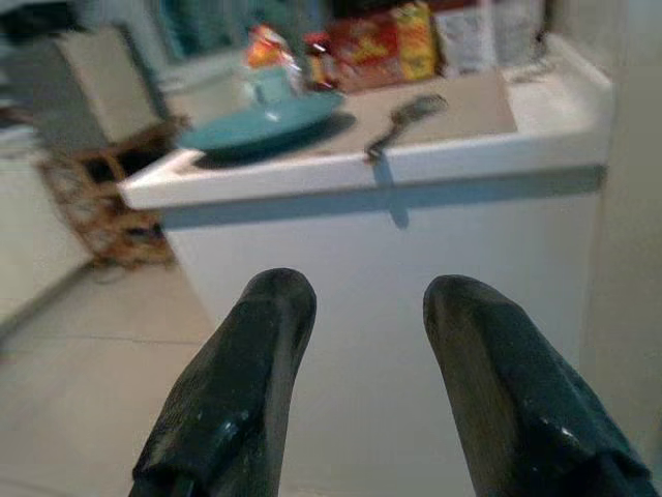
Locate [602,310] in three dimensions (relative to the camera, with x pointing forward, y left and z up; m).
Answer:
(0.466, -0.296, -0.069)

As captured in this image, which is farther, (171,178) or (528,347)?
(171,178)

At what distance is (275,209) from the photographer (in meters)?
0.534

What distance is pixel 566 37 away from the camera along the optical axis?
0.567 m

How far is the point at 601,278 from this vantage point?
448mm

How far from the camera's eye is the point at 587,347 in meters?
0.499

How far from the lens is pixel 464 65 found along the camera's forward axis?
67.6 centimetres

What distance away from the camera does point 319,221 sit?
0.522 metres

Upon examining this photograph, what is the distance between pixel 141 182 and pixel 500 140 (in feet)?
1.467

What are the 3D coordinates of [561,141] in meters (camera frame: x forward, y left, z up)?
(0.385, -0.207, 0.098)

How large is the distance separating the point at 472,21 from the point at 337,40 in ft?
0.766

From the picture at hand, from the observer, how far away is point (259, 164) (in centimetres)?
50.7

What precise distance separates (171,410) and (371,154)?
0.402 metres

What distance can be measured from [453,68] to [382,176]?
1.145ft

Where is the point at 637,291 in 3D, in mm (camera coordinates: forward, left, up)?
(441, -317, -46)

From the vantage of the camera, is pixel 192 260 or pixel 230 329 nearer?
pixel 230 329

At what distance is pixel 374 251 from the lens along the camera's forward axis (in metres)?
0.521

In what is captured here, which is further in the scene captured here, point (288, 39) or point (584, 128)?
point (288, 39)

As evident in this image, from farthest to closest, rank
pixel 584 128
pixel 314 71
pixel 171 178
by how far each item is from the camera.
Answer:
pixel 314 71 > pixel 171 178 > pixel 584 128

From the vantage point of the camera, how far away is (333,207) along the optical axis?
19.89 inches

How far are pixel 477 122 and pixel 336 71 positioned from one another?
0.393m

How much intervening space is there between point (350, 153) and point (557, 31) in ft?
1.336

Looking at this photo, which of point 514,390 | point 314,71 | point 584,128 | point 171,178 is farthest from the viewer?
point 314,71
